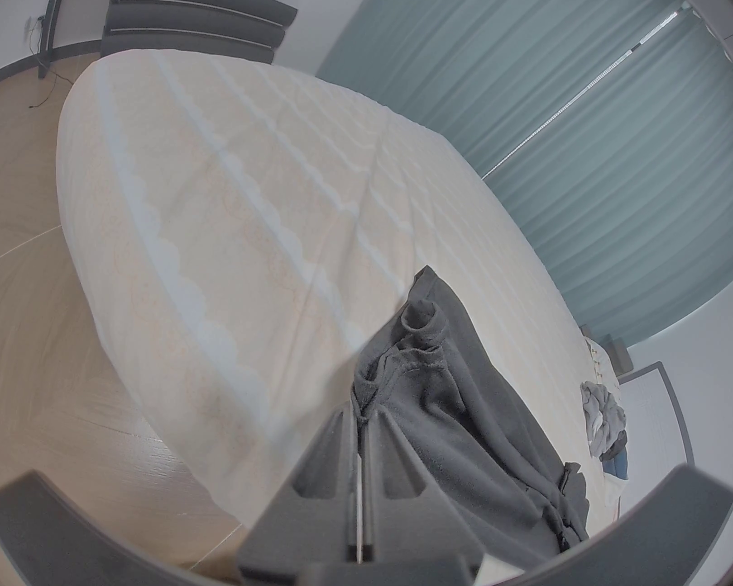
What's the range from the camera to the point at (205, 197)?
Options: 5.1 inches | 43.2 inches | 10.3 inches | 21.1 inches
5.1 inches
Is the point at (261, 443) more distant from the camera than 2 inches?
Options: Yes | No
Yes
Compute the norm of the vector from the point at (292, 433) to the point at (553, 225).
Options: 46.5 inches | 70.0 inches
70.0 inches
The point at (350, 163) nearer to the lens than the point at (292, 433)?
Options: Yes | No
No
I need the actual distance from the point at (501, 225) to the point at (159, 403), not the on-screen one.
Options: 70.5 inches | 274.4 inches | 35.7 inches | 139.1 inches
35.7 inches
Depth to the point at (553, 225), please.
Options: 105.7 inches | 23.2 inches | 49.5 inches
49.5 inches
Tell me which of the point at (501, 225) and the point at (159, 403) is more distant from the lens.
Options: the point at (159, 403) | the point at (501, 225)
the point at (501, 225)
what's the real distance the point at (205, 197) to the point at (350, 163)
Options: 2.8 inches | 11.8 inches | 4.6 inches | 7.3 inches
7.3 inches
